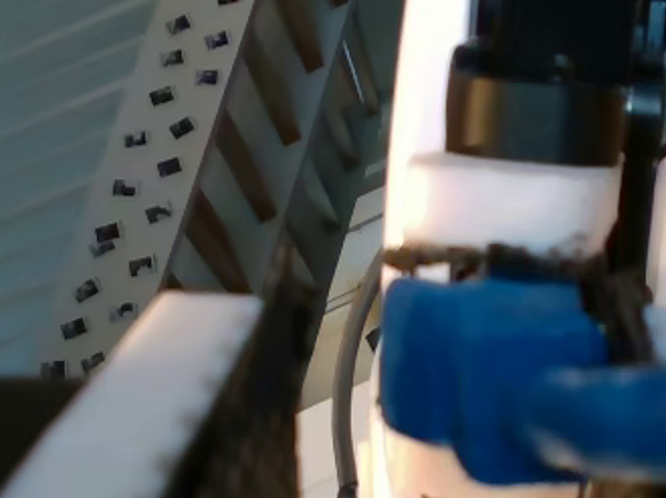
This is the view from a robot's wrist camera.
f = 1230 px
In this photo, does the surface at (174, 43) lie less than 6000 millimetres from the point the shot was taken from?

Yes

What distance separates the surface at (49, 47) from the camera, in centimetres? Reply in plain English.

The distance from the camera to the surface at (49, 47) is 450.5 centimetres.

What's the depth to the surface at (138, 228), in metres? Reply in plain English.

Seen from the camera, the surface at (138, 228) lies at a depth of 4.701 metres.

